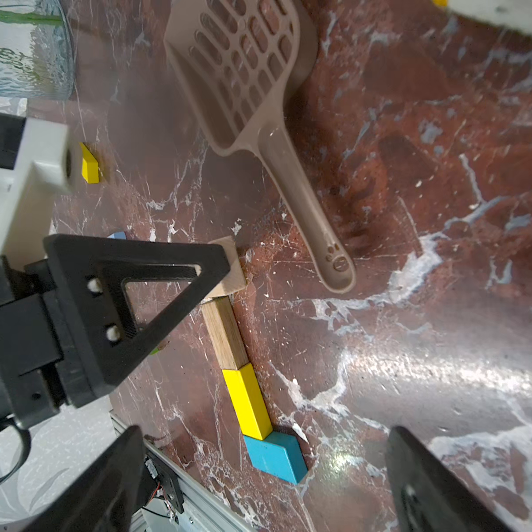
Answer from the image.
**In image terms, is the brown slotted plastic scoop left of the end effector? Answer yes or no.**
Yes

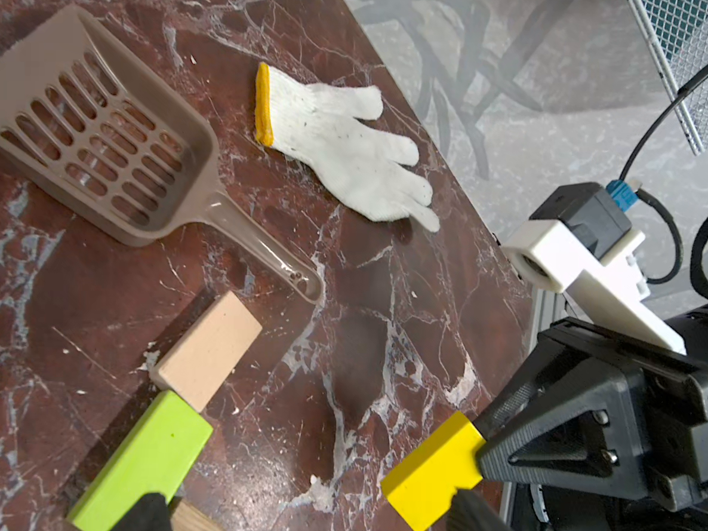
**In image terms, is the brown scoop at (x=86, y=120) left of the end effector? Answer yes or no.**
Yes

